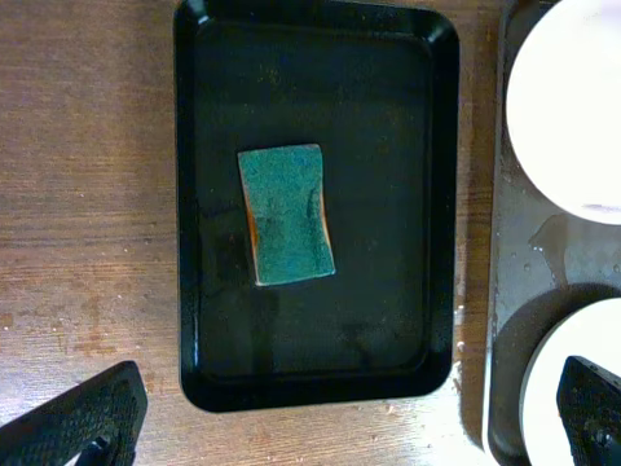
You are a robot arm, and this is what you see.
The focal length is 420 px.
Input: To avoid the tray seen at <188, 194>, does the gripper go right or left?
Output: right
Input: Compared to the sponge seen at <286, 214>, does the tray seen at <188, 194> lie to the left or the right in this wrist-camera image?
Output: left
